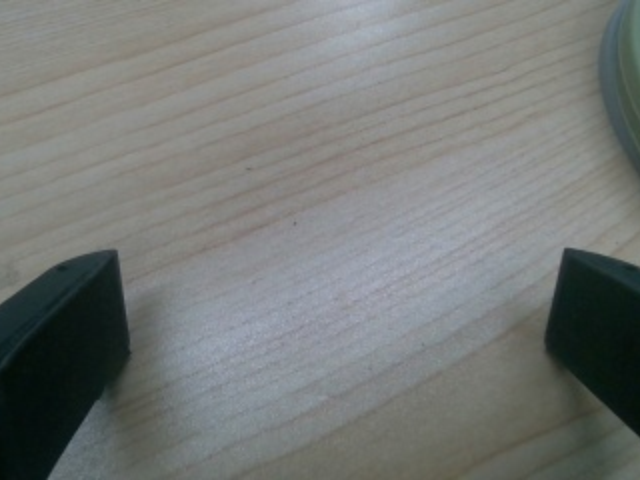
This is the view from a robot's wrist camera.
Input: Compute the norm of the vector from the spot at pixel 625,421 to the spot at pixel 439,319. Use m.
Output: Somewhere around 0.039 metres.
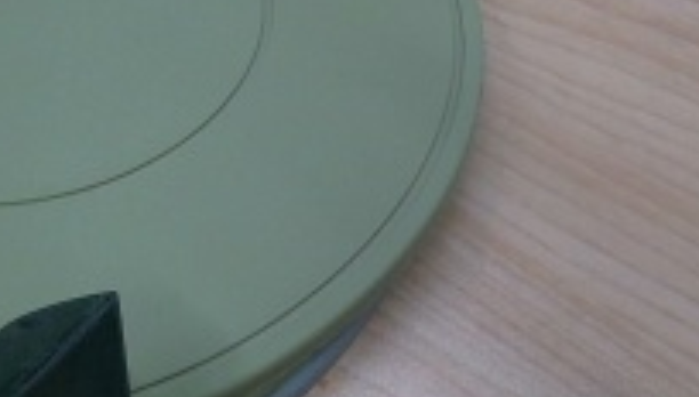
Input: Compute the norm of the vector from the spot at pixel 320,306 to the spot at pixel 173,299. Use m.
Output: Somewhere around 0.022 metres.
